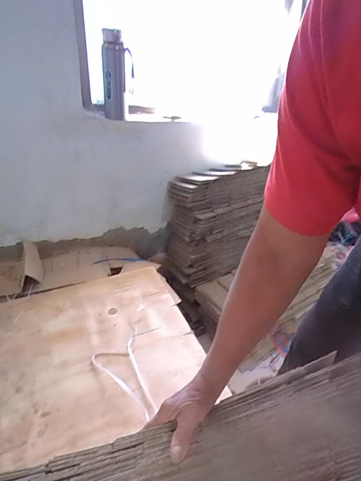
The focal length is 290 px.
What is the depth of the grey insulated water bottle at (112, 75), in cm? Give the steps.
Endpoints: (113, 29), (114, 120)
Real size ≈ 29.7 cm
Apparent size = √((114 − 113)² + (120 − 29)²) = 91 px
Depth = focal length × real size / apparent size = 290 × 29.7 / 91 = 94.6 cm
